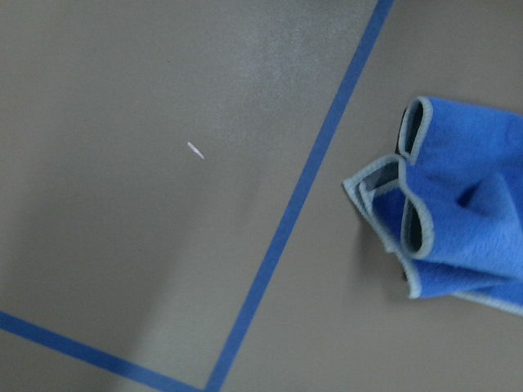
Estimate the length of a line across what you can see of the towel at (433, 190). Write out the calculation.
True size: about 12.9 cm
Endpoints: (433, 98), (433, 296)
Apparent size = 296 - 98 = 198 px
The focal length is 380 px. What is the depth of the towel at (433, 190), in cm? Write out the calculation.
Depth = focal length * true size / apparent size = 380 * 12.9 / 198 = 24.8 cm
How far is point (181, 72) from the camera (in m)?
0.25
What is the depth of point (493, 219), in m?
0.21
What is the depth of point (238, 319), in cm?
25.1
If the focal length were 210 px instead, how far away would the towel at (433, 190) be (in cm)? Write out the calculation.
Depth = focal length * true size / apparent size = 210 * 12.9 / 198 = 13.7 cm
